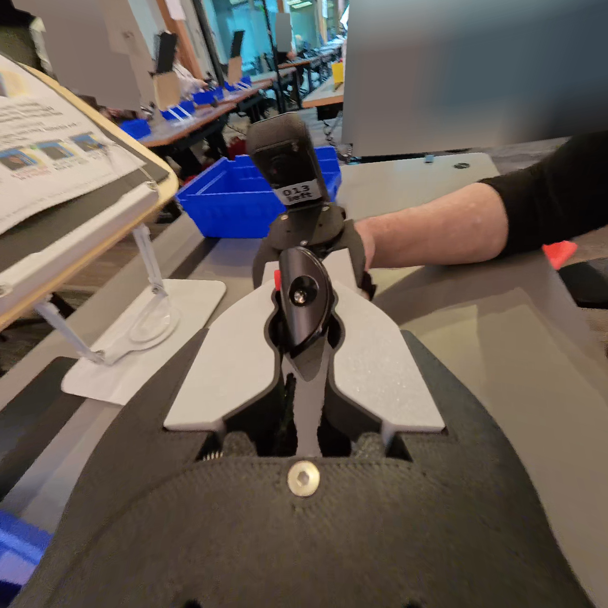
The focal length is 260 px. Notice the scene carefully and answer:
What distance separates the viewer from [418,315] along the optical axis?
1.084 feet

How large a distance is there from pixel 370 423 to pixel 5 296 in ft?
0.944

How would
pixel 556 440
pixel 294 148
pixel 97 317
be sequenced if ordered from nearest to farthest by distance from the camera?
pixel 294 148 → pixel 556 440 → pixel 97 317

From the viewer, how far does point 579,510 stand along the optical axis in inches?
7.30

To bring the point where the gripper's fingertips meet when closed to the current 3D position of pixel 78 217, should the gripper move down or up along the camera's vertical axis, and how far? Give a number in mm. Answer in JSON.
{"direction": "up", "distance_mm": 80}

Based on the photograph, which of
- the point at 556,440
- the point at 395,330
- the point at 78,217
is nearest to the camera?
the point at 395,330

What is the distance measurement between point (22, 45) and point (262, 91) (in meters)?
5.465

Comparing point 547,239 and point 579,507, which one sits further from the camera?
point 547,239

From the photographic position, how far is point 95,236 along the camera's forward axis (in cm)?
26.0

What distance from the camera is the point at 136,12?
4.616 metres

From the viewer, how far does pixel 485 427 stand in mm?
62

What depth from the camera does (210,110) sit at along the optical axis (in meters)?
2.477

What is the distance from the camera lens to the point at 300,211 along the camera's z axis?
24.6 centimetres

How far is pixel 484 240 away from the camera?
0.329 metres

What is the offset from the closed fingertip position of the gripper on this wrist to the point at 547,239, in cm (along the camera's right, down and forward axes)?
(31.2, -7.3, 18.5)

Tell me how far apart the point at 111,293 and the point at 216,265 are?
20.8cm

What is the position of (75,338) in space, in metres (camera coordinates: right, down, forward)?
(-0.270, 0.041, 0.301)

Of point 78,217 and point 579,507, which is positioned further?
point 78,217

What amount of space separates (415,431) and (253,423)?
4.1 cm

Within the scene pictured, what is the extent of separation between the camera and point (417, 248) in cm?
33.1

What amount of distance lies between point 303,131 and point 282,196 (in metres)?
0.066

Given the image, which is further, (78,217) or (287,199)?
(78,217)

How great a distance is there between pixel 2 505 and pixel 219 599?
402mm

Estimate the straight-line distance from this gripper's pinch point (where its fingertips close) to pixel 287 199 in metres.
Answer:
0.128

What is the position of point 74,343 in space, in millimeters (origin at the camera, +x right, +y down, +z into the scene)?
(-279, 48, 310)

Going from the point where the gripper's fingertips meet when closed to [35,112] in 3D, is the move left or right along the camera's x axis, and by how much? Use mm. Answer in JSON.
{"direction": "left", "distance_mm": 305}

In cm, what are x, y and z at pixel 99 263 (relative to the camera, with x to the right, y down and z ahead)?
(-178.1, -35.4, 221.9)
